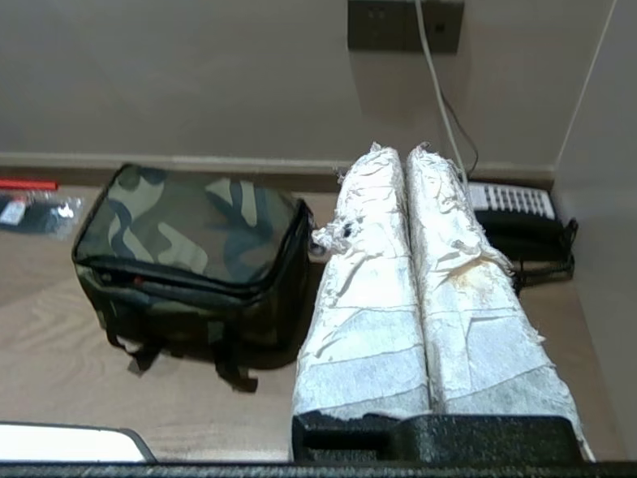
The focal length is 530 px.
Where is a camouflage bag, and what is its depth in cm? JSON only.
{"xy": [191, 247], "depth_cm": 74.1}
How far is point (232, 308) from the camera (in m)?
0.701
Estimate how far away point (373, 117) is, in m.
0.940
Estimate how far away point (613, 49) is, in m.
0.781
